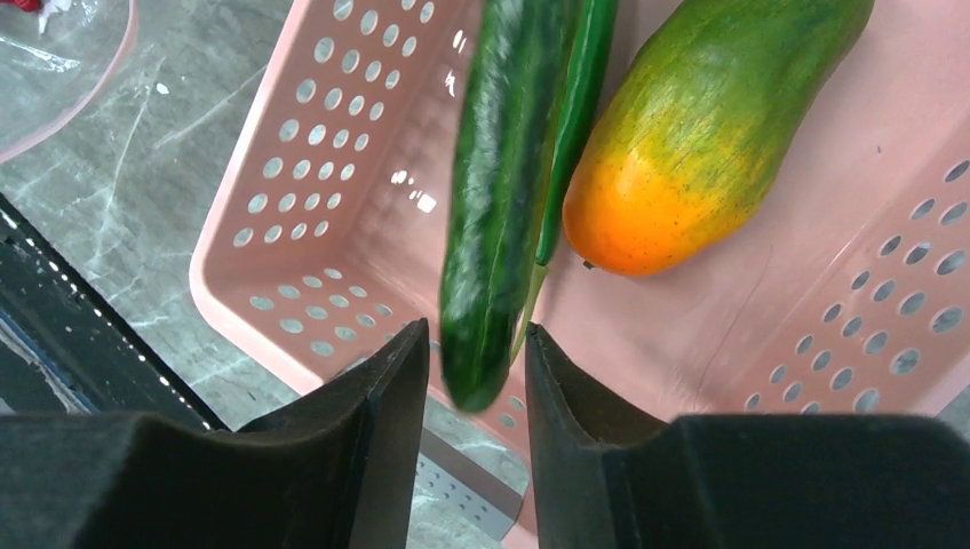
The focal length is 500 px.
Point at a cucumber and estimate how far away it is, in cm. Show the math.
Position in the image: (519, 62)
Edges: (452, 193), (544, 210)
Size in the image = sqrt((544 - 452)^2 + (210 - 193)^2) = 94 px
Real size ≈ 2.5 cm
Depth = focal length * real size / size in the image = 500 * 2.5 / 94 = 13.3 cm
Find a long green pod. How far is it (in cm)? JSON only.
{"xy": [594, 33], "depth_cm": 18.8}
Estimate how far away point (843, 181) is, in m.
0.190
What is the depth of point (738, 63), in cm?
14.7
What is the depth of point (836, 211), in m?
0.192
